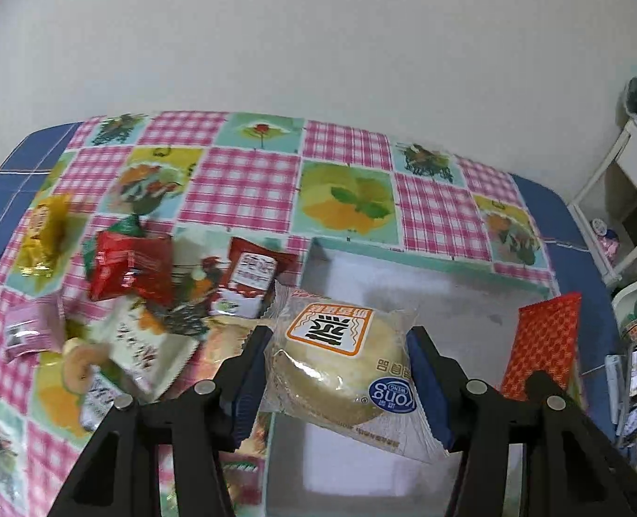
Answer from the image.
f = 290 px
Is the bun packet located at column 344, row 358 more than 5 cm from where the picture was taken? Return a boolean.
true
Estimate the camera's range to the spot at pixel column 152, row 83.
33.5 cm
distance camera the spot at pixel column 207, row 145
34.0 cm
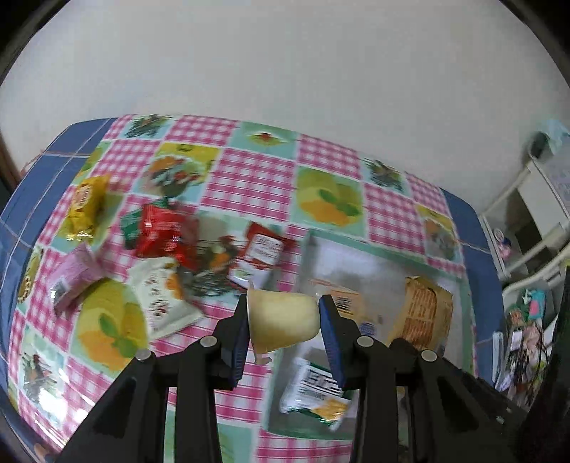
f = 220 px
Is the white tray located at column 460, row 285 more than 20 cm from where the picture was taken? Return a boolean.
true
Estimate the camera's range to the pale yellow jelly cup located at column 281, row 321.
10.3 cm
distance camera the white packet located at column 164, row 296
19.6 cm
